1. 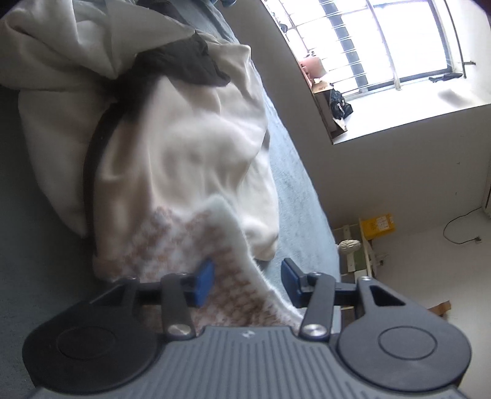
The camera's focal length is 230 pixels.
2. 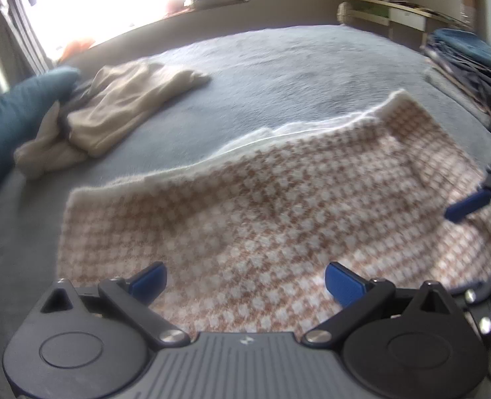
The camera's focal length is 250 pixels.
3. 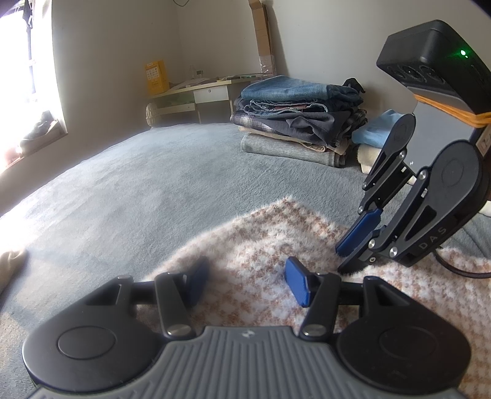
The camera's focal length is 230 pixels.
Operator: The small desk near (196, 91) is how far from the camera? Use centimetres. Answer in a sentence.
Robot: Along the camera's viewing axis, the small desk near (196, 91) is 152.1 centimeters out.
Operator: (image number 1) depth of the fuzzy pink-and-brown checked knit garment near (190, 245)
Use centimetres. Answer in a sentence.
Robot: The depth at the fuzzy pink-and-brown checked knit garment near (190, 245) is 18.5 centimeters.
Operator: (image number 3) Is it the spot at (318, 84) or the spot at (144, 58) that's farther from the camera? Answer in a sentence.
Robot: As for the spot at (318, 84) and the spot at (144, 58), the farther away is the spot at (144, 58).
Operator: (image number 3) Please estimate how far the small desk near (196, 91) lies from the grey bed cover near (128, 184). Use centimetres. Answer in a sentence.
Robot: The straight-line distance between the small desk near (196, 91) and the grey bed cover near (128, 184) is 130.9 centimeters.
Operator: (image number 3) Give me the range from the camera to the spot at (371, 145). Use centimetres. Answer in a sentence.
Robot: The z-distance from the camera to the spot at (371, 145) is 36.8 centimeters.
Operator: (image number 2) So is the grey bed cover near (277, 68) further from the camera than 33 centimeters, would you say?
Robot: yes
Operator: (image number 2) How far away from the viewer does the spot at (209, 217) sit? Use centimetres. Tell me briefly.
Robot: The spot at (209, 217) sits 21.3 centimeters from the camera.
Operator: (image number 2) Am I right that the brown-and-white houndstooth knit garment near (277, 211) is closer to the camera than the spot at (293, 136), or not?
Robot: yes
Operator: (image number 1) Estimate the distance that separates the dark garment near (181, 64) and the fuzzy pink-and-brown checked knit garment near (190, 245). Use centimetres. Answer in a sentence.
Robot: The Euclidean distance from the dark garment near (181, 64) to the fuzzy pink-and-brown checked knit garment near (190, 245) measures 21.7 centimeters.
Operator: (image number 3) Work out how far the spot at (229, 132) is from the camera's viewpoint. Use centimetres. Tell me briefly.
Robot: The spot at (229, 132) sits 77.0 centimeters from the camera.
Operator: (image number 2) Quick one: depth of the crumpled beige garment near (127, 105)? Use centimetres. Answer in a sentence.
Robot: From where the picture was taken, the crumpled beige garment near (127, 105) is about 46.7 centimeters away.
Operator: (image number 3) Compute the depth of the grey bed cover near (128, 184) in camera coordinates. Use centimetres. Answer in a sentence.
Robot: The image puts the grey bed cover near (128, 184) at a depth of 49.7 centimeters.
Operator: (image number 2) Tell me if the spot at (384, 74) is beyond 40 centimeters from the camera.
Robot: yes
